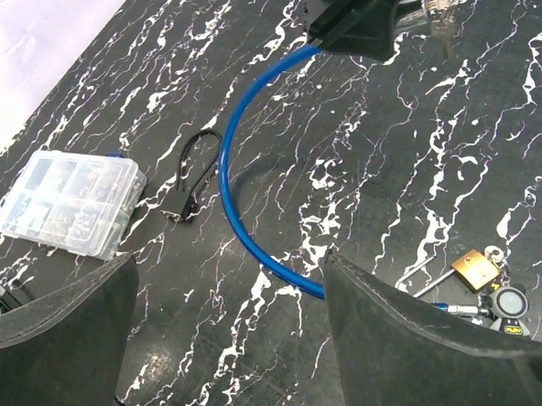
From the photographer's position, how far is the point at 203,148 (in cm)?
53.8

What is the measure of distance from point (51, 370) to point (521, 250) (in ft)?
1.308

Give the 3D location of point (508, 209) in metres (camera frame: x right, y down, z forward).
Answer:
(0.221, 0.007, 0.391)

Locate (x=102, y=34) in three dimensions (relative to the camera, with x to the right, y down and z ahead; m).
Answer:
(-0.332, -0.333, 0.756)

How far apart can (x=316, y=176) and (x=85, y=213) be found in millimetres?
295

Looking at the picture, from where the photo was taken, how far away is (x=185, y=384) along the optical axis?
0.394m

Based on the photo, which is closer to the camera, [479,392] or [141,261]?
[479,392]

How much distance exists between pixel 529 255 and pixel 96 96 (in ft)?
2.138

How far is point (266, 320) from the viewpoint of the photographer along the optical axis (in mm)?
403

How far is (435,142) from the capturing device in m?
0.446

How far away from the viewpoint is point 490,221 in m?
0.391

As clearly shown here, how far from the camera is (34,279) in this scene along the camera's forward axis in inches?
20.29

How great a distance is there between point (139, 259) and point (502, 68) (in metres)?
0.474

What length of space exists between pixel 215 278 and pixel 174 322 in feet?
0.218

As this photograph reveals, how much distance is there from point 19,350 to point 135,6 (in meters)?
0.848

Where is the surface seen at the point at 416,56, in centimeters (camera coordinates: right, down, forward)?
(17.7, -18.1, 51.0)

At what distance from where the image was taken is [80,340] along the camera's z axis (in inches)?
3.49

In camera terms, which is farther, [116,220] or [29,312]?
[116,220]

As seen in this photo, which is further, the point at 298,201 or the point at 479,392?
the point at 298,201

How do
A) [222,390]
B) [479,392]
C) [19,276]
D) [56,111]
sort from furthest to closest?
[56,111] > [19,276] > [222,390] > [479,392]

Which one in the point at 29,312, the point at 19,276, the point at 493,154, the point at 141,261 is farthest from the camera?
the point at 19,276

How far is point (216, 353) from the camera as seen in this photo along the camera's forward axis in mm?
400

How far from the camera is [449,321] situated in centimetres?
8.7
